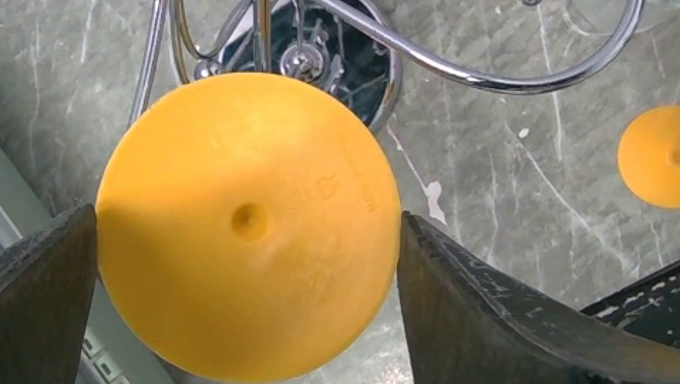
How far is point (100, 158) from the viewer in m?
0.499

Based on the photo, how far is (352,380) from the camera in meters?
0.494

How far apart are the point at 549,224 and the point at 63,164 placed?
0.394m

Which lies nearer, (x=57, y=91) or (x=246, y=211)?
(x=246, y=211)

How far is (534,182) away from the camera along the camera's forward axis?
0.478m

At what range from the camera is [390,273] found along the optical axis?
0.147 meters

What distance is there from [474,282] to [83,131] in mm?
467

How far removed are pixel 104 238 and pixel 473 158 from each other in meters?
0.375

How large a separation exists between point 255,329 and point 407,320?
35 mm

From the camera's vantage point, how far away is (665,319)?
18.72 inches

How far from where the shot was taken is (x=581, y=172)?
476 mm

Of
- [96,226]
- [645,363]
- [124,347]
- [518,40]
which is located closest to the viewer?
[645,363]

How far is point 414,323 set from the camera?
0.135m

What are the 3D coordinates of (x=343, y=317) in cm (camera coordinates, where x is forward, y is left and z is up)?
(14.6, 0.0, -2.9)

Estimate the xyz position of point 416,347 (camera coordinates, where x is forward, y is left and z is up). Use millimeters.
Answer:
(134, -15, -32)

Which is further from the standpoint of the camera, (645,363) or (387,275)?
(387,275)

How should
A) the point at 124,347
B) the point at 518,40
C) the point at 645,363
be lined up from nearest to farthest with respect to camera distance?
the point at 645,363 < the point at 124,347 < the point at 518,40

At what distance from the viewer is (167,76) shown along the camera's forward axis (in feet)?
1.613

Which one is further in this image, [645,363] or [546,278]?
[546,278]

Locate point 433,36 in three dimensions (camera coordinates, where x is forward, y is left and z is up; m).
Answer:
(0.477, -0.071, 0.121)

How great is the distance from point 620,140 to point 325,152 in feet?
1.274

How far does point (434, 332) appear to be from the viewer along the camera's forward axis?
0.119 metres

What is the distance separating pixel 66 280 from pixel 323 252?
0.057m
